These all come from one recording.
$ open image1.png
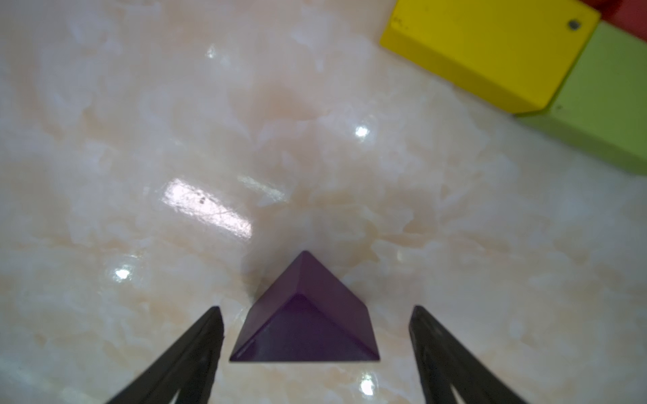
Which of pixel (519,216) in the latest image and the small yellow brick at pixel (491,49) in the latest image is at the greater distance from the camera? Pixel (519,216) in the latest image.
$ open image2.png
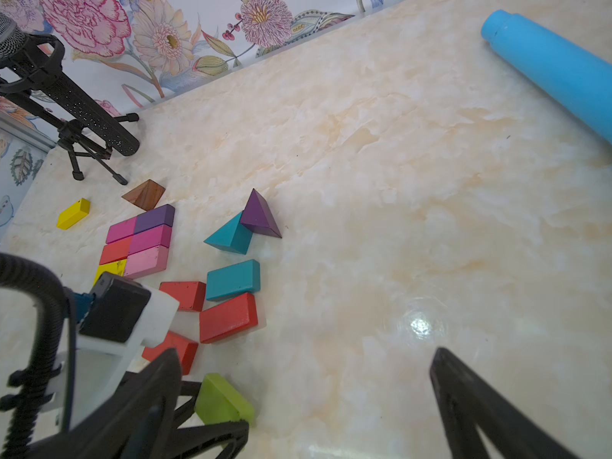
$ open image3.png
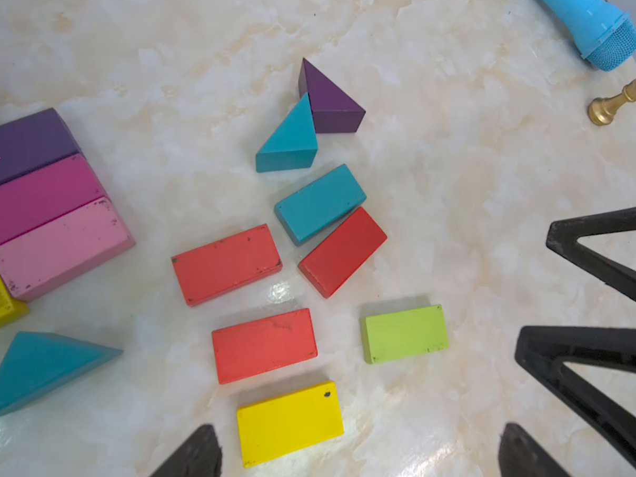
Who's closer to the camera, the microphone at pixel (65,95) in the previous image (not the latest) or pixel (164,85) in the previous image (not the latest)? The microphone at pixel (65,95) in the previous image (not the latest).
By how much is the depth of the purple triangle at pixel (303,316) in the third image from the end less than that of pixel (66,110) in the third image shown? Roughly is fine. 0.17 m.
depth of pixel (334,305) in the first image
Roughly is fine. About 0.09 m.
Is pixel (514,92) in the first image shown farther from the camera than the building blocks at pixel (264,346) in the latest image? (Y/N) N.
